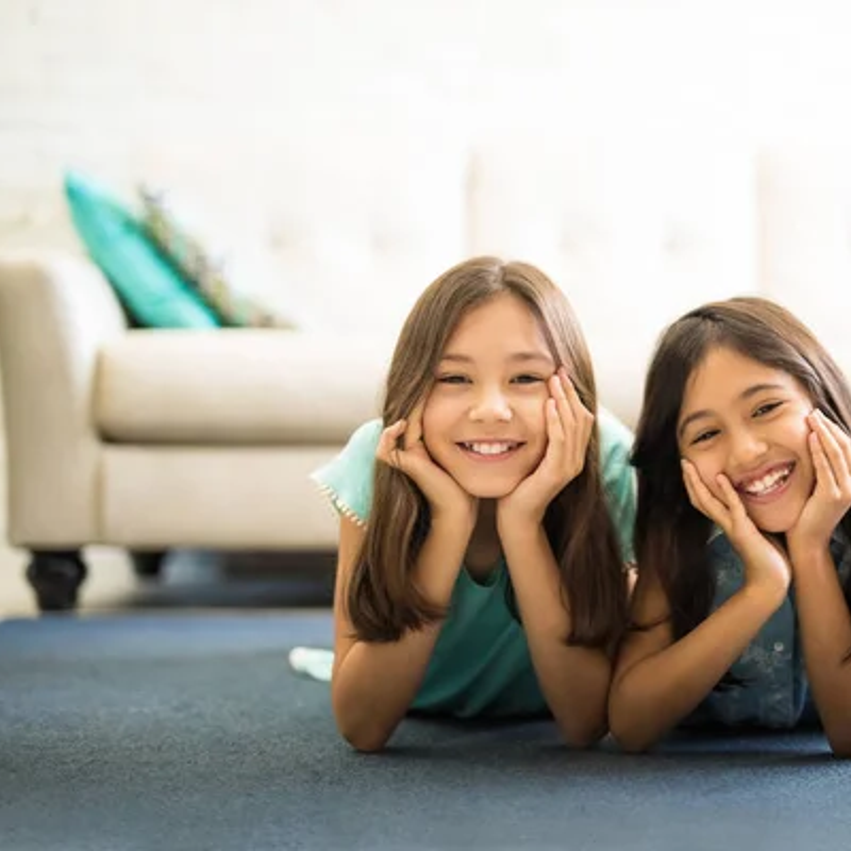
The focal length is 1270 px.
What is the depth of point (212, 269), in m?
2.49
